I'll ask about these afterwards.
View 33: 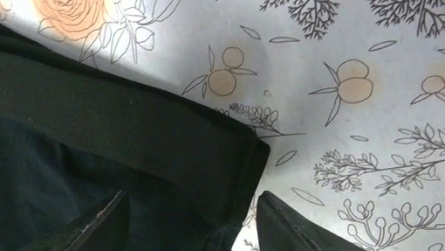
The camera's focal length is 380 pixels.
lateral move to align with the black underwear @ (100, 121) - 42 millimetres left
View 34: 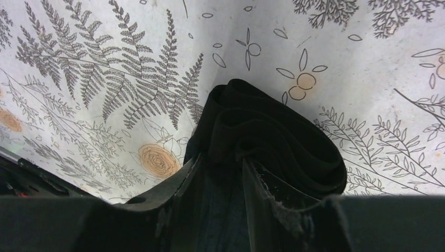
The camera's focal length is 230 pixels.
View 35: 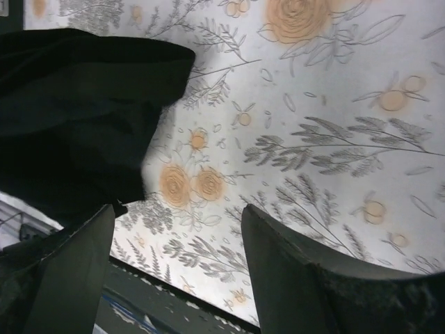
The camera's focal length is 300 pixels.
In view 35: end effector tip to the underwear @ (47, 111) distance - 107 millimetres
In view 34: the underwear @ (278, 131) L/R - Right
